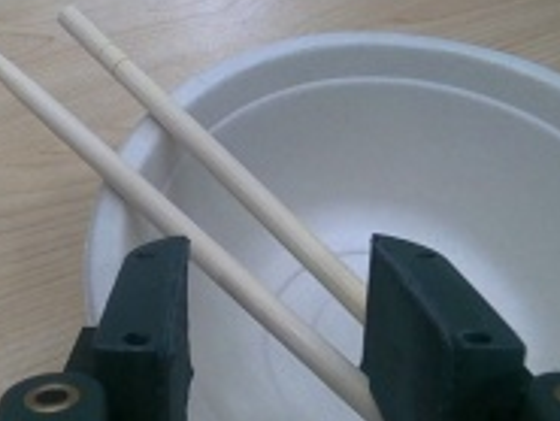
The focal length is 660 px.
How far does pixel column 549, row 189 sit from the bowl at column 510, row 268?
I'd say 0.9 in.
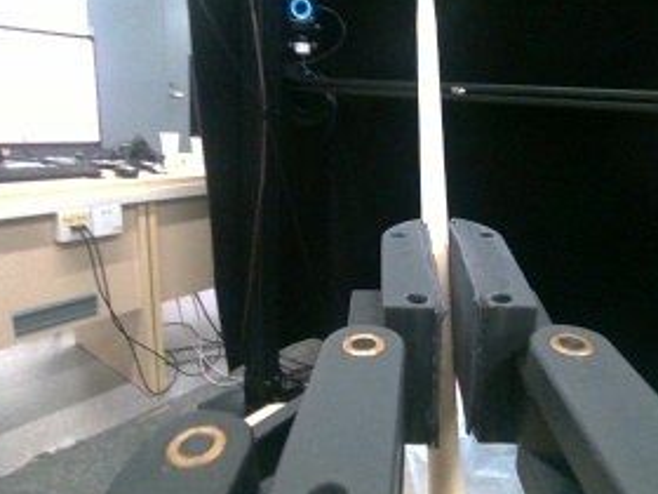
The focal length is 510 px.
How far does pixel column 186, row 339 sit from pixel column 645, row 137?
I'd say 70.0 in.
